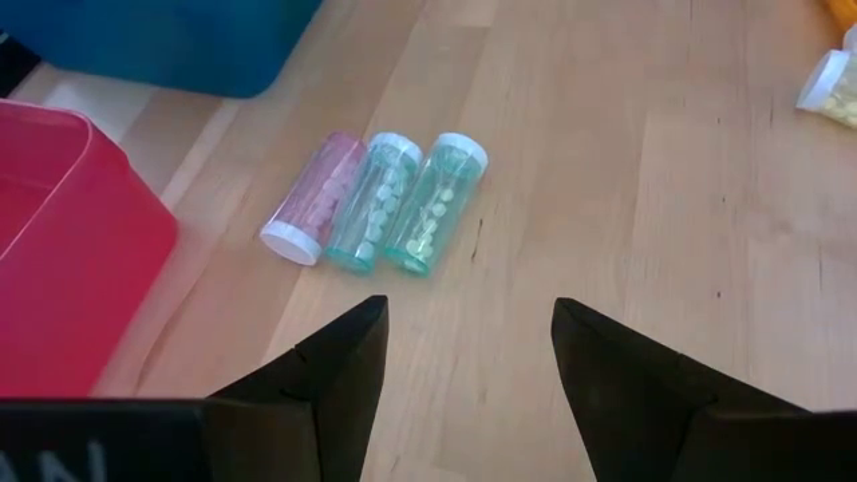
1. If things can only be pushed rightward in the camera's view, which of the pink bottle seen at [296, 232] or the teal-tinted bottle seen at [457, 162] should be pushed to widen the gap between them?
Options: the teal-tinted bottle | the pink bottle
the teal-tinted bottle
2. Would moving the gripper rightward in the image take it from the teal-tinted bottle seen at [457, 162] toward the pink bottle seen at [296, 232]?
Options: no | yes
no
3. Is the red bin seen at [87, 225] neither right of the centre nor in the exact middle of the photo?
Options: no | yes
yes
